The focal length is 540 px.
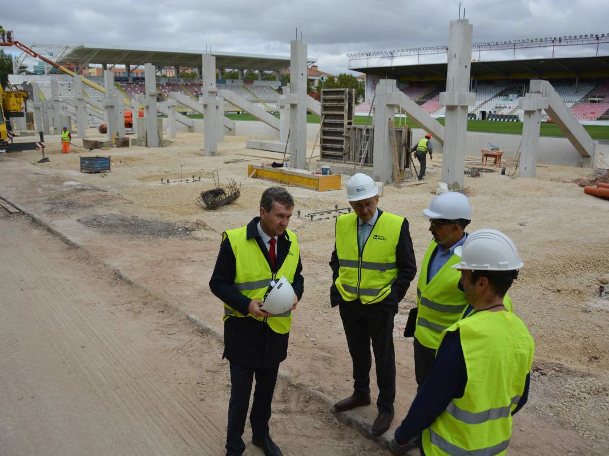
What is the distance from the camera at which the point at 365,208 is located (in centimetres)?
401

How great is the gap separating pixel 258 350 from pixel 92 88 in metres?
72.7

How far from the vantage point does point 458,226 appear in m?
3.42

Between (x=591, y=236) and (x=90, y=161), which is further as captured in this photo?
(x=90, y=161)

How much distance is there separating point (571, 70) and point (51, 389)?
6072 cm

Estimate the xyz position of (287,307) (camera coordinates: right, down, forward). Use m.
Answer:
(-0.11, 0.51, 3.49)

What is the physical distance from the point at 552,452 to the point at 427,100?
205 ft

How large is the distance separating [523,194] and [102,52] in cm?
6149

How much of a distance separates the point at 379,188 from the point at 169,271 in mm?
8796

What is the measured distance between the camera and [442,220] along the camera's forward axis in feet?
11.2

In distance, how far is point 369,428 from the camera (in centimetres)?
422

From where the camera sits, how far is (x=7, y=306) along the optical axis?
22.8 ft

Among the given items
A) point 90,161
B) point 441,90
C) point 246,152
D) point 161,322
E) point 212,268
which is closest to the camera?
point 161,322

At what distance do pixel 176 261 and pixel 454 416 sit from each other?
7432 mm

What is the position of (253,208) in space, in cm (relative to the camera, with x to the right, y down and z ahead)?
(-131, -49, 1391)

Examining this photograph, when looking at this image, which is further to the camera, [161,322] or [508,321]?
[161,322]

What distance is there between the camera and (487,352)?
7.37 feet

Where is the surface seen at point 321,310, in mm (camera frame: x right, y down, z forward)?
(214, 1079, 7031)

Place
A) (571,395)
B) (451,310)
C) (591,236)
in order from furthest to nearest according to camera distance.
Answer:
(591,236) > (571,395) > (451,310)

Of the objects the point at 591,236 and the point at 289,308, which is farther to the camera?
the point at 591,236

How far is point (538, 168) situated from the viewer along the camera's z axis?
22.6m

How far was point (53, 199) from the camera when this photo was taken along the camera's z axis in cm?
1491

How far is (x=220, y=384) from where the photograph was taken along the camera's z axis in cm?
506
